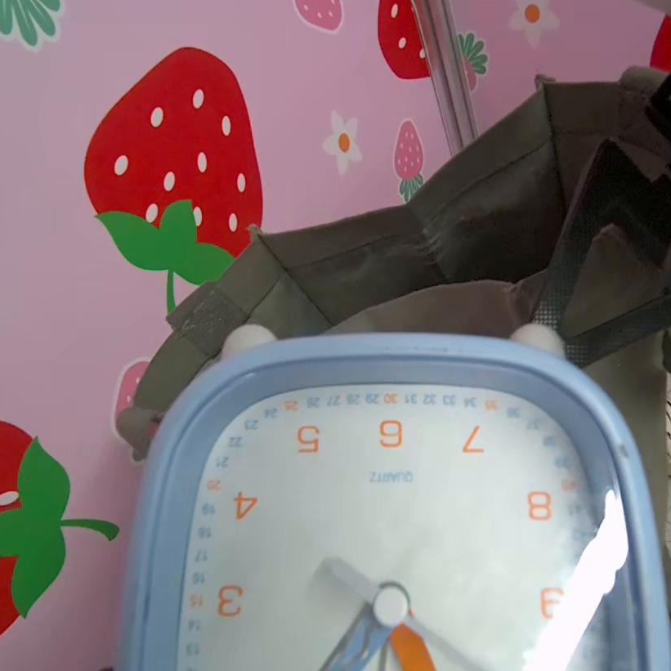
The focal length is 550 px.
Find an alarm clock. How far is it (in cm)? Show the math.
Pixel: (397, 652)
Opposite edges: (126, 588), (663, 588)
Span in the image = 663 - 126 = 537 px
Real span ≈ 8.1 cm
Distance from the camera = focal length * real span / span in the image = 550 * 8.1 / 537 = 8.3 cm
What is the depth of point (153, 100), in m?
0.443
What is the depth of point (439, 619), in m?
0.085
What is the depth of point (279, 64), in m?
0.534
